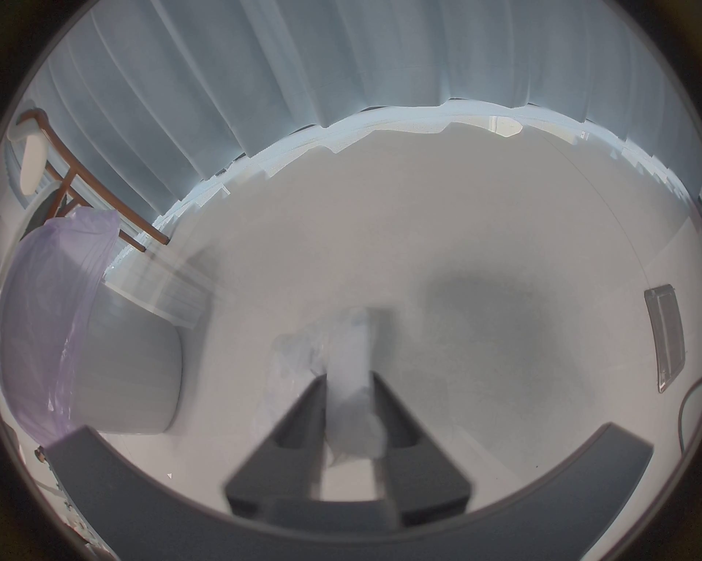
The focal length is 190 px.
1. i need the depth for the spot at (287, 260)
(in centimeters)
20.7 cm
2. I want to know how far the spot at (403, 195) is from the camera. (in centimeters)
20.9 cm
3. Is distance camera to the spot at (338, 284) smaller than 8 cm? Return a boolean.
False
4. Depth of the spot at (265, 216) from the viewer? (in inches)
10.6 in
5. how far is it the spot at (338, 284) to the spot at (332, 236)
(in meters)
0.062 m
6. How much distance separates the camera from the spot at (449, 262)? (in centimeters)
15.4 cm
